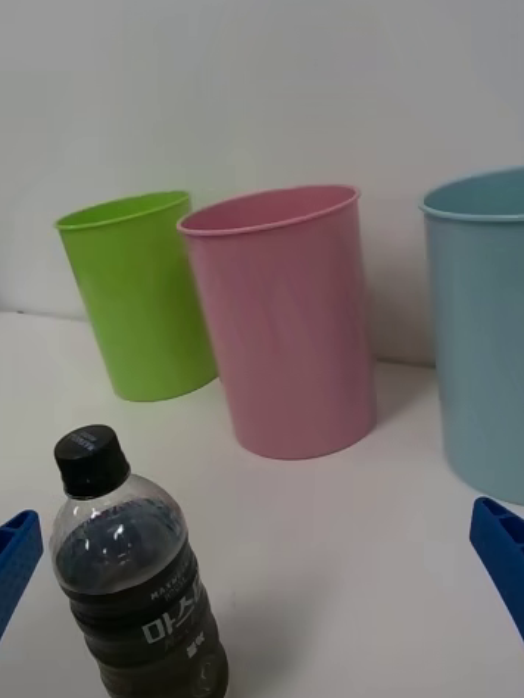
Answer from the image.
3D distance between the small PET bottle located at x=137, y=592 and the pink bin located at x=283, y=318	26 cm.
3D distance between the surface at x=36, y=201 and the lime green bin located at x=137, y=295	43 cm.
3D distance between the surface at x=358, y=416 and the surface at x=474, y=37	34 cm.
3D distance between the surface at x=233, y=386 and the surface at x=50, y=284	62 cm.
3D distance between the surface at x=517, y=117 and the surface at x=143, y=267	39 cm.
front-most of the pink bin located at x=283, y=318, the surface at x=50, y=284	The pink bin located at x=283, y=318.
